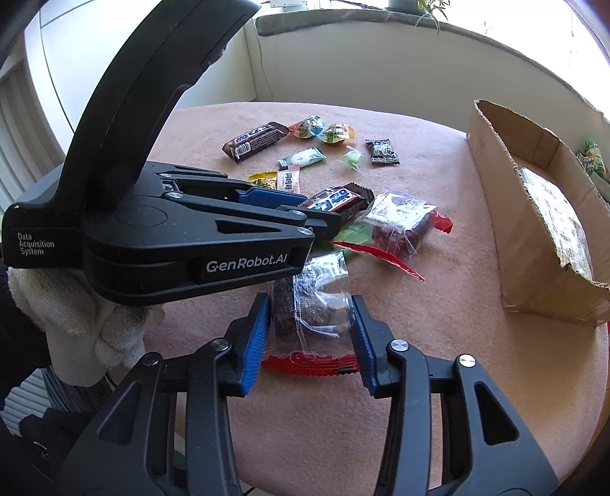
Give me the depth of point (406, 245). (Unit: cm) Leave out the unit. 12.7
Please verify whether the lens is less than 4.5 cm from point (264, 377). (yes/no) no
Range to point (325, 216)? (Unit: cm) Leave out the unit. 14.3
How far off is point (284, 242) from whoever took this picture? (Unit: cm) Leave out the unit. 8.4
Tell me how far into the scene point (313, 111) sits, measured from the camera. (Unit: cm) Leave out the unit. 30.9
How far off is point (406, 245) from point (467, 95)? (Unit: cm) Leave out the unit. 66.1
